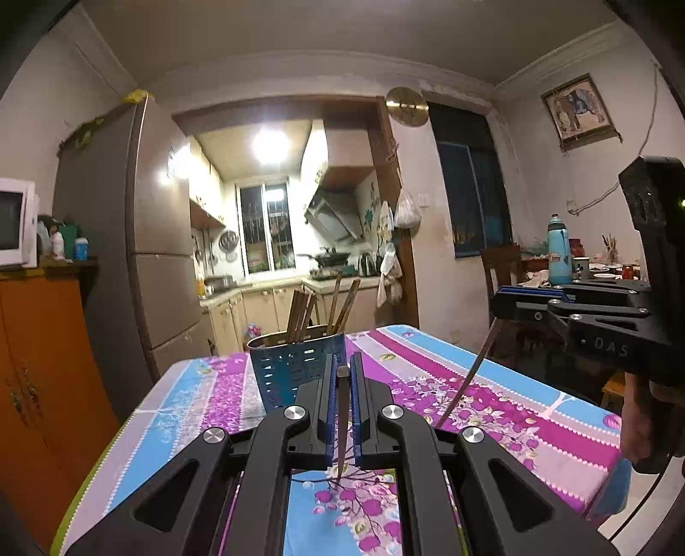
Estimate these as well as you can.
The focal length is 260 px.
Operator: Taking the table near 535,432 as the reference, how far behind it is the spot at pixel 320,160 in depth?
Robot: 69.6 in
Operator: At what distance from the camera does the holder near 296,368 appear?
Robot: 14.5 in
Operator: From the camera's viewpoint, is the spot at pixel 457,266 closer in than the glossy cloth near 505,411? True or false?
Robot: false
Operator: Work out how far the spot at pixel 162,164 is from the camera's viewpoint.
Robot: 34.7 in
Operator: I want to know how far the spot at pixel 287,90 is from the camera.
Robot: 54.6 in
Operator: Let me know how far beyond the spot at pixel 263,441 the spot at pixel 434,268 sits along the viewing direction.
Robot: 64.9 in
